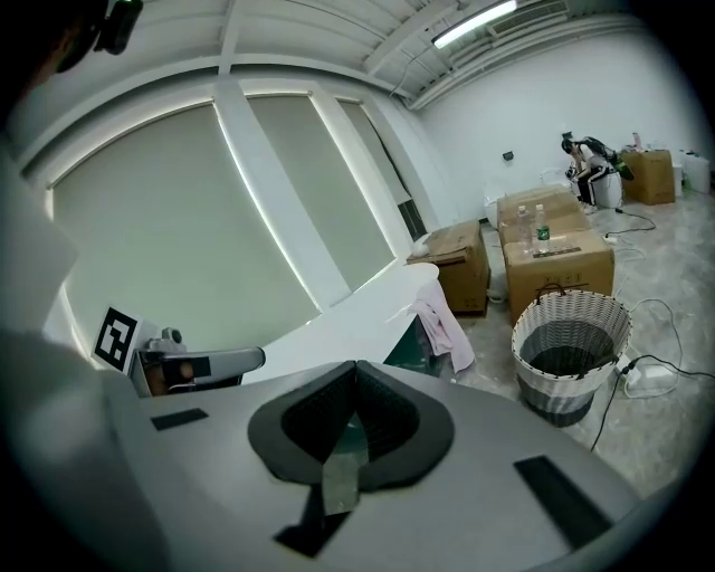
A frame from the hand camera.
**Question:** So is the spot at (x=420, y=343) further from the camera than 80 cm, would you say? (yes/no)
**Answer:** No.

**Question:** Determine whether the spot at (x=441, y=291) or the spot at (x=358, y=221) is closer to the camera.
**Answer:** spot at (x=441, y=291)

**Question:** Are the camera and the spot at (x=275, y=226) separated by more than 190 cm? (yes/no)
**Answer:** No.

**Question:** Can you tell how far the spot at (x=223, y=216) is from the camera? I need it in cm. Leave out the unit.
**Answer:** 88.9

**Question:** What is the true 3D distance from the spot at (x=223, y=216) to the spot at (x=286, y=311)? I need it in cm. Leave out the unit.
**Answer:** 77.1

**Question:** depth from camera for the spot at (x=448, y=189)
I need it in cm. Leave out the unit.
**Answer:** 242.5

